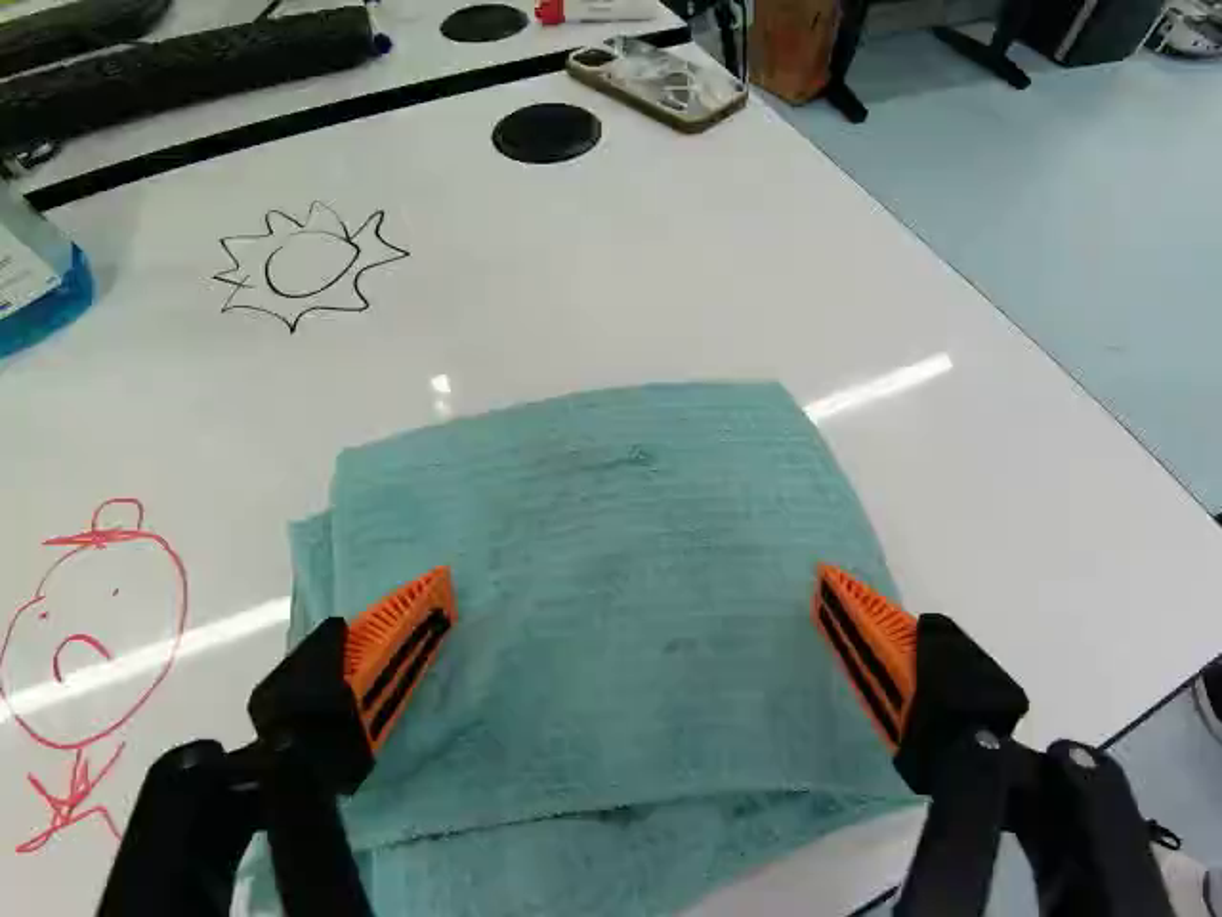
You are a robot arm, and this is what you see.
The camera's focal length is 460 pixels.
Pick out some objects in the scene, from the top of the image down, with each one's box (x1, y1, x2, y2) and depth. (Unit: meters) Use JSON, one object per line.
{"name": "phone case", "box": [567, 36, 747, 134], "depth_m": 0.379}
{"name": "teal cloth towel", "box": [290, 384, 911, 917], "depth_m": 0.165}

